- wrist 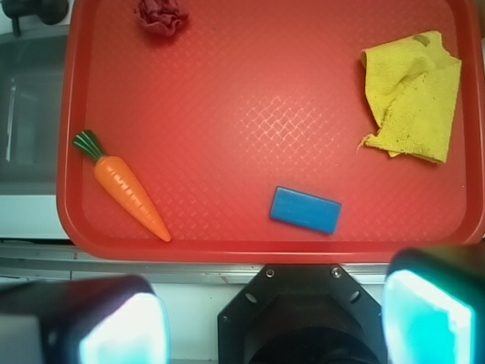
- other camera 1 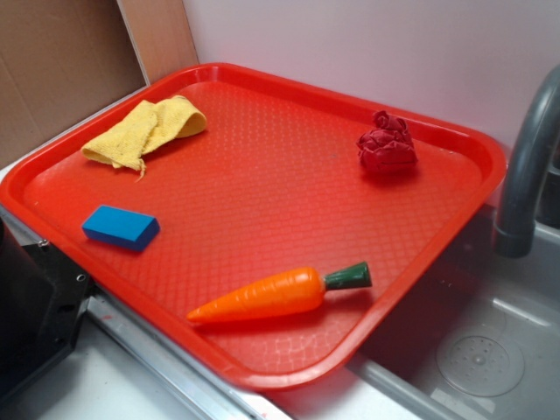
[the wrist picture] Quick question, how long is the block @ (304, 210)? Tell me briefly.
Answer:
Looks like 60 millimetres.
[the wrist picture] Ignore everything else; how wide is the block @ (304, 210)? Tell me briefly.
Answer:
About 29 millimetres, judging by the image.
